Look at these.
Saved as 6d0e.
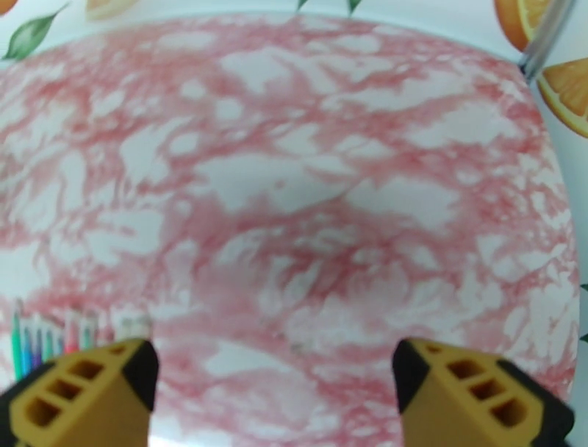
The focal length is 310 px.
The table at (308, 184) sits 262 millimeters from the camera.
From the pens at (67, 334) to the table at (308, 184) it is 266 millimeters.
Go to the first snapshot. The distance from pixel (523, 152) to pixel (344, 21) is 291 millimeters.
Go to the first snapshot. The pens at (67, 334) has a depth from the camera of 216 millimeters.
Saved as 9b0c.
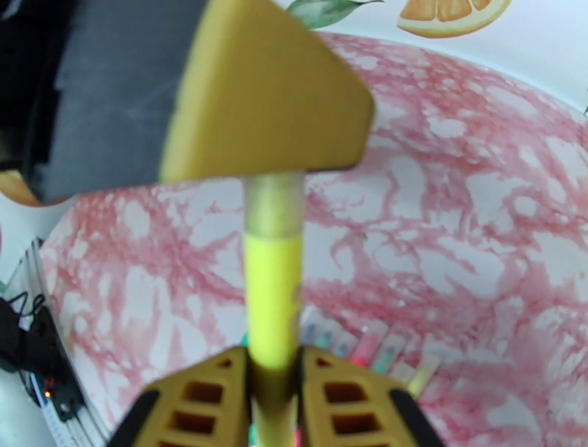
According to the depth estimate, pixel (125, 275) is 349 millimeters from the camera.
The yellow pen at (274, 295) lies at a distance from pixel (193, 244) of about 279 millimeters.
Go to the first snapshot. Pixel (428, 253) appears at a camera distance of 236 millimeters.
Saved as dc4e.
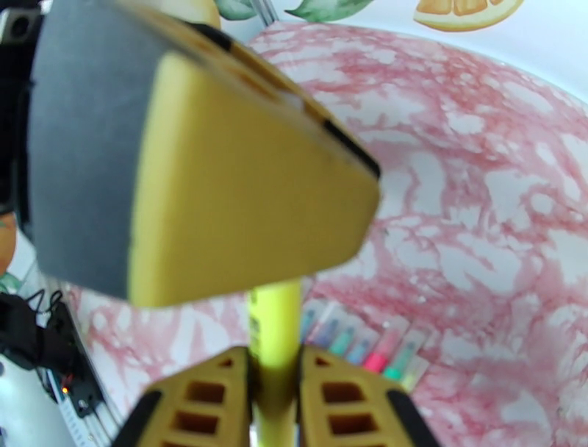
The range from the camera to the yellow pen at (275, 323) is 75 millimeters.
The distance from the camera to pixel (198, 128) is 30 millimeters.
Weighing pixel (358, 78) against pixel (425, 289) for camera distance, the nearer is pixel (425, 289).
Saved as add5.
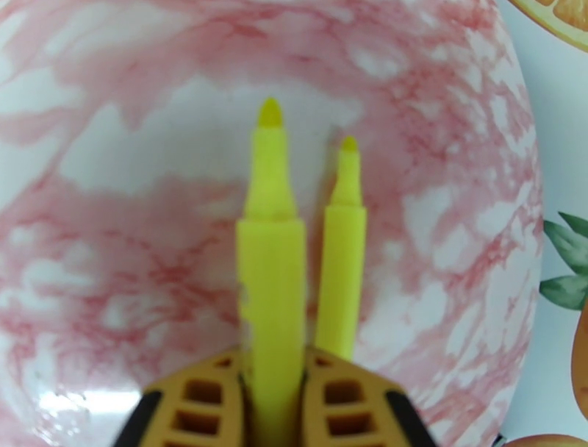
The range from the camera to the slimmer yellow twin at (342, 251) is 102 millimeters.
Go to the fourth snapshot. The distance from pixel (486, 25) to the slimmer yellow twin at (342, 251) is 222 millimeters.
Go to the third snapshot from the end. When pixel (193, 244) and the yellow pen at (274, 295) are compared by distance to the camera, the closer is the yellow pen at (274, 295).
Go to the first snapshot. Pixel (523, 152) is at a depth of 271 millimeters.
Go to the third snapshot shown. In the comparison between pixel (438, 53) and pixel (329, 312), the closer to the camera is pixel (329, 312).
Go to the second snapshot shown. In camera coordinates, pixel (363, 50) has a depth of 447 millimeters.
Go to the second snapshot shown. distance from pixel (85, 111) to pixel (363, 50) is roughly 511 millimeters
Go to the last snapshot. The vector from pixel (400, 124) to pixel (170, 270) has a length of 110 millimeters.
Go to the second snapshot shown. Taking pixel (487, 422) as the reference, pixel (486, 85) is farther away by 177 millimeters.
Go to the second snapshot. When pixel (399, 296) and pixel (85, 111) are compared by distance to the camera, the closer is pixel (85, 111).
